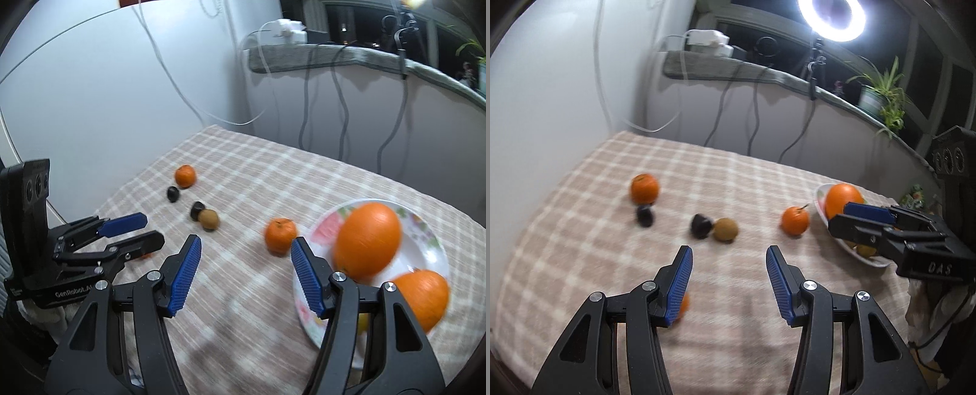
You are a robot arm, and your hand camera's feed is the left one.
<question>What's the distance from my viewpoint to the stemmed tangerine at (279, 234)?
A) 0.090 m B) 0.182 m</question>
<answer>B)</answer>
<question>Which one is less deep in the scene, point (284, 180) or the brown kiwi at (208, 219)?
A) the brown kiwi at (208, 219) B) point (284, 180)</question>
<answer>A)</answer>
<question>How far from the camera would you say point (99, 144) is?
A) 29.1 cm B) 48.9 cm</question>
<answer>A)</answer>
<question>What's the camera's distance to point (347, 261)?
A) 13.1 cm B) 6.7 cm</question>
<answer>A)</answer>
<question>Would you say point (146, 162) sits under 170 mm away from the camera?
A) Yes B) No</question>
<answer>B)</answer>
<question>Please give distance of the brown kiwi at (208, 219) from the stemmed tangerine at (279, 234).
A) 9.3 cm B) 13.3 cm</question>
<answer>A)</answer>
